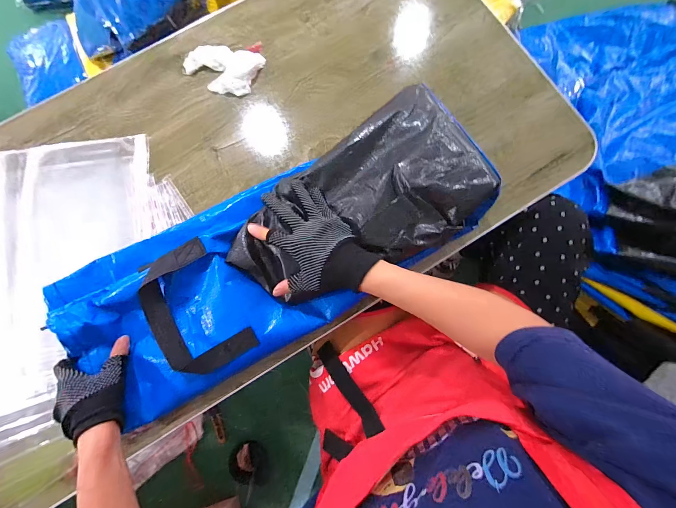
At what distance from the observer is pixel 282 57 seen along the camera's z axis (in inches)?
20.78

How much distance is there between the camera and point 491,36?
1.758ft

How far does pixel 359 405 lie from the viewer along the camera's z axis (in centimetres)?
45.0

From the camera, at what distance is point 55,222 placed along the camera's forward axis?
48.8cm

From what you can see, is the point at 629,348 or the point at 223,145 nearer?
the point at 223,145

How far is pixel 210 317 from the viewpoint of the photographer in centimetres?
41.5

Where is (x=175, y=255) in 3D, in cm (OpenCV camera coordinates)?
(-22.2, 0.2, 40.0)

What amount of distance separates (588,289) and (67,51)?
66.22 inches

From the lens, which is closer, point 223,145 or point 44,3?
point 223,145

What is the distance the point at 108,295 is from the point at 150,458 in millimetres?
692

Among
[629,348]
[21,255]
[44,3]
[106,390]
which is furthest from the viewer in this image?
[44,3]

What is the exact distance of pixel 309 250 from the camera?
1.206 ft

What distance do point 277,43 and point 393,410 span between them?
65.0 centimetres

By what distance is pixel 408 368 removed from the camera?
48.3 centimetres

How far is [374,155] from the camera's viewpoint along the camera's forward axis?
41.8 centimetres

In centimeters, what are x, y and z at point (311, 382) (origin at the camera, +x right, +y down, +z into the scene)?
(-4.7, 23.0, 52.4)

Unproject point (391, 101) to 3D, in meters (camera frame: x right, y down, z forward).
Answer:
(0.079, -0.224, 0.432)

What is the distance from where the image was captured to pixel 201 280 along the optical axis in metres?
0.412

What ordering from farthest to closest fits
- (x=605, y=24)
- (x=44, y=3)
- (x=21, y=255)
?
(x=44, y=3), (x=605, y=24), (x=21, y=255)

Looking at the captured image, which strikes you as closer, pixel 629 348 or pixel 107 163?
pixel 107 163

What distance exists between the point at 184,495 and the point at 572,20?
1.934 meters

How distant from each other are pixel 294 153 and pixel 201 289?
0.863 ft

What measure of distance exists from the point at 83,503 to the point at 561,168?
78.1 cm
